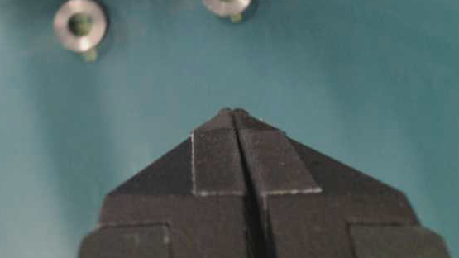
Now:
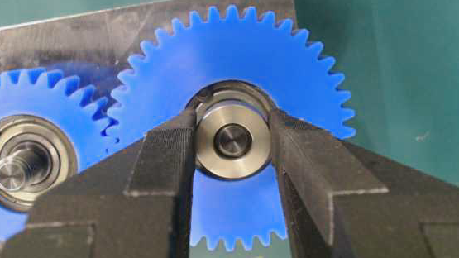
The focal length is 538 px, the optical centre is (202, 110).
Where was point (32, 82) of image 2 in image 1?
out of view
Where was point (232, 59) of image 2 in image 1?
out of view
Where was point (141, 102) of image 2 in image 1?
out of view
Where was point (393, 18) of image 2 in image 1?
out of view
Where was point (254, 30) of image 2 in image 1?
out of view
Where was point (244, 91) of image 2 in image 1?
out of view
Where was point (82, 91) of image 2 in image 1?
out of view
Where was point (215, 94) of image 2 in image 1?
out of view
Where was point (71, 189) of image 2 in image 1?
on the gripper
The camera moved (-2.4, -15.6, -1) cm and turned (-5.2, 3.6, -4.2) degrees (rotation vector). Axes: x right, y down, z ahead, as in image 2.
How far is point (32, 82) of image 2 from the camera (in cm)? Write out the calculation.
Match in image 1: out of view, so can't triangulate
Depth by eye ≈ 17.7 cm
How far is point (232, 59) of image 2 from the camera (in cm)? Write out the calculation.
Match in image 1: out of view, so can't triangulate
Depth by eye ≈ 17.4 cm
